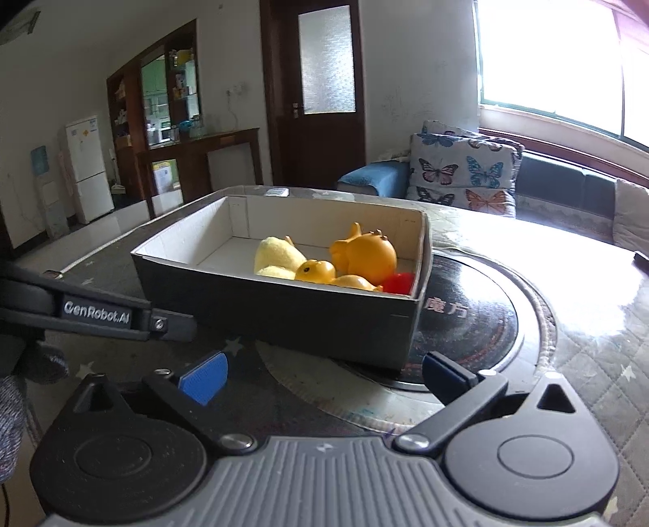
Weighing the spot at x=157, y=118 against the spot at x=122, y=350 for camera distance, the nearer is the spot at x=122, y=350.
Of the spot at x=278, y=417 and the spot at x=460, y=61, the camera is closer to the spot at x=278, y=417.
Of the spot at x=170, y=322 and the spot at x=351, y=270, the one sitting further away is the spot at x=351, y=270.
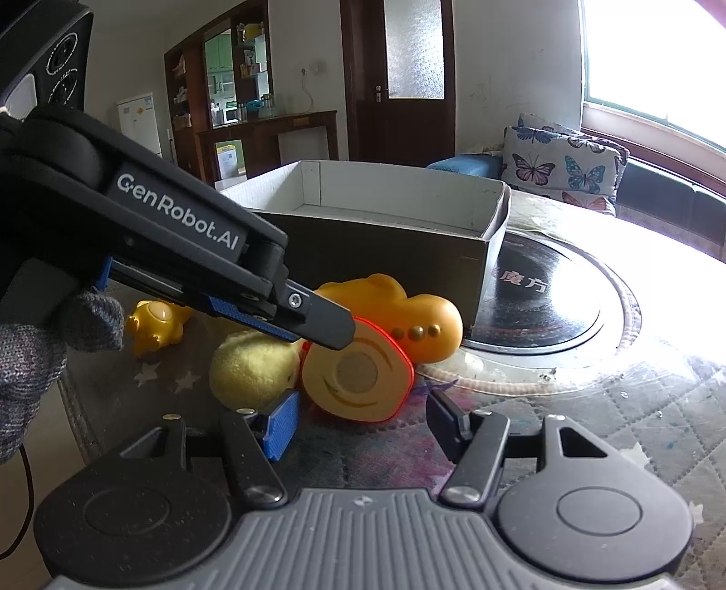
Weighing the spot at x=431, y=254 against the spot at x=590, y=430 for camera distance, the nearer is the spot at x=590, y=430.
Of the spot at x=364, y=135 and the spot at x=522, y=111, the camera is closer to the spot at x=522, y=111.
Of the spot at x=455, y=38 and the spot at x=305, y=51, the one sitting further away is the spot at x=305, y=51.
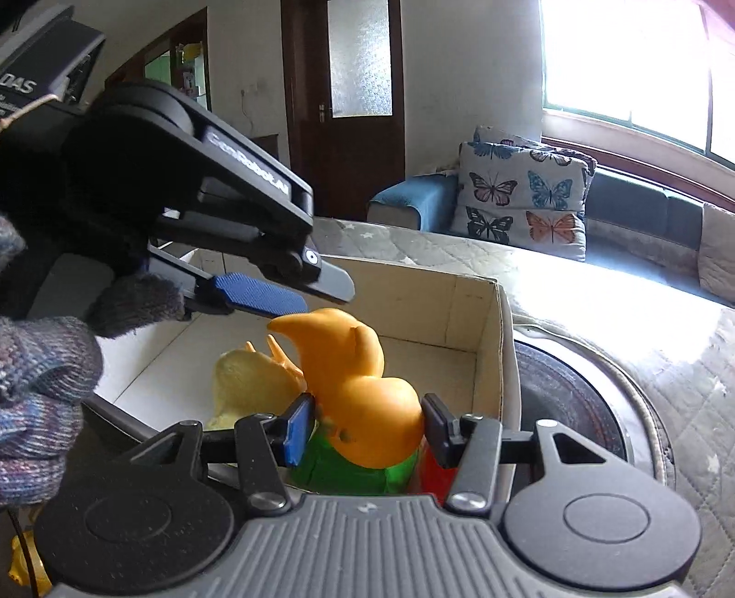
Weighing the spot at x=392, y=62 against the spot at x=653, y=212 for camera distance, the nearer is the spot at x=653, y=212.
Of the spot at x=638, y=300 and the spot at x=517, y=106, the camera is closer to the spot at x=638, y=300.
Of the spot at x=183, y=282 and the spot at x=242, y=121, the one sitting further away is the spot at x=242, y=121.
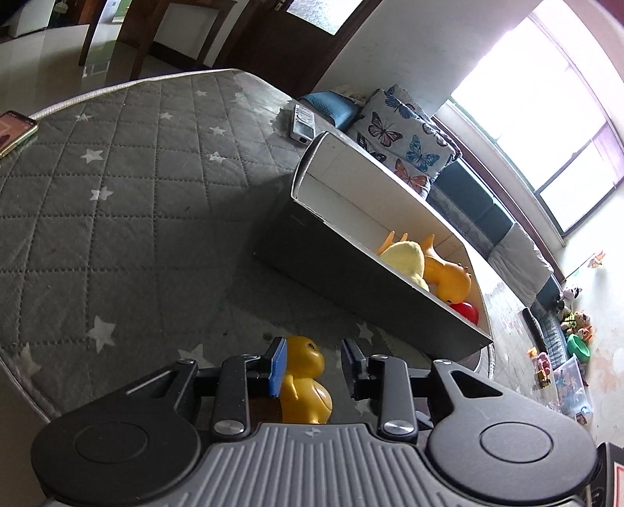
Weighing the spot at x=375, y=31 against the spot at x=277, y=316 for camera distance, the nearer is the spot at x=277, y=316.
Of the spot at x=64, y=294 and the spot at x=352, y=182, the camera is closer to the spot at x=64, y=294.
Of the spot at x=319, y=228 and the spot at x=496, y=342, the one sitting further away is the spot at x=496, y=342.
